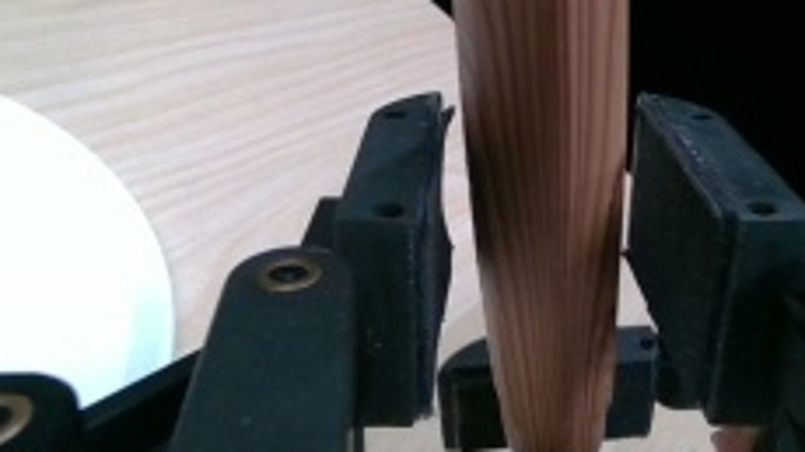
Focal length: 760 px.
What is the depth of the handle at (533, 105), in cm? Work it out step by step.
Real size ≈ 1.9 cm
Opposite edges: (463, 105), (628, 105)
Size in pixels = 628 − 463 = 165 px
Distance from the camera = focal length × real size / size in pixels = 760 × 1.9 / 165 = 8.8 cm
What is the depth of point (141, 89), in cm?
32.9
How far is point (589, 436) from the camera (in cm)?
11.7
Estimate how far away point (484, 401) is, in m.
0.14
